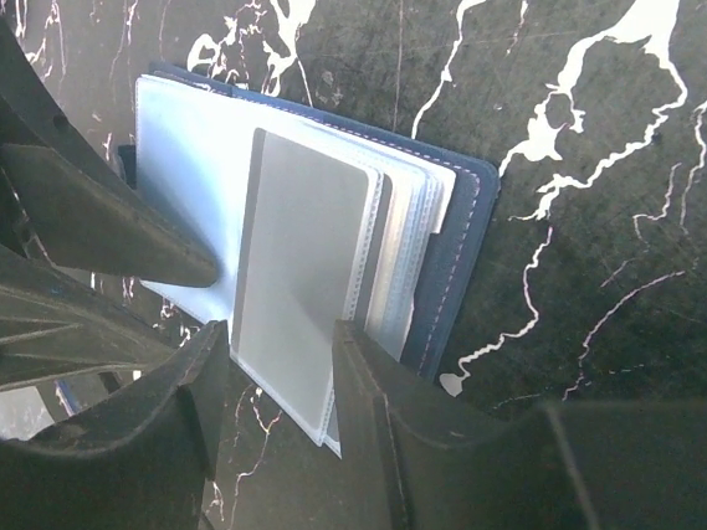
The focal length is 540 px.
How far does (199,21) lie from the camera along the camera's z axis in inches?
7.78

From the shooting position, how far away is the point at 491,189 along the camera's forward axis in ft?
0.44

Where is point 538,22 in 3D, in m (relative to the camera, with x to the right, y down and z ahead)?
(0.039, -0.052, 0.121)

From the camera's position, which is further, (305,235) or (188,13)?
(188,13)

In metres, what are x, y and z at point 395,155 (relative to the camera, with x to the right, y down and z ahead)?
(0.011, -0.029, 0.143)

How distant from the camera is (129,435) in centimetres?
6.6

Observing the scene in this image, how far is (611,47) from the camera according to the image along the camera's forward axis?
0.11 metres

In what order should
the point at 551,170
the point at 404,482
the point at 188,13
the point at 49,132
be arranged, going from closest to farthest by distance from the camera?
the point at 404,482
the point at 551,170
the point at 49,132
the point at 188,13

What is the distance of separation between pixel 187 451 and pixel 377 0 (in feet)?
0.40

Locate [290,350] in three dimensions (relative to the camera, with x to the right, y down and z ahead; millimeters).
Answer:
(-21, 28, 176)

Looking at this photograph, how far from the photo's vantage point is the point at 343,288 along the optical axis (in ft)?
0.50

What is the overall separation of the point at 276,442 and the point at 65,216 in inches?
4.79

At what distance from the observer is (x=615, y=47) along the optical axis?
0.11 m

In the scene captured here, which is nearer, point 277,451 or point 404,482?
point 404,482

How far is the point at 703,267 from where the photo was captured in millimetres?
111

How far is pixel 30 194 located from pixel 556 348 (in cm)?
18.1

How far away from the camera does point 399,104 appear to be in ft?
0.48

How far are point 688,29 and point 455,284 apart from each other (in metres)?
0.07

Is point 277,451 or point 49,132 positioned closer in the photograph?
point 49,132

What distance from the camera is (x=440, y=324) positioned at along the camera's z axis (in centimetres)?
14.8

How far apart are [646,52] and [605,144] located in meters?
0.02

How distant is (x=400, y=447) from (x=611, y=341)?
7.5cm

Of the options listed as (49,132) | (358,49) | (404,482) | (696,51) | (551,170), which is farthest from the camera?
(49,132)
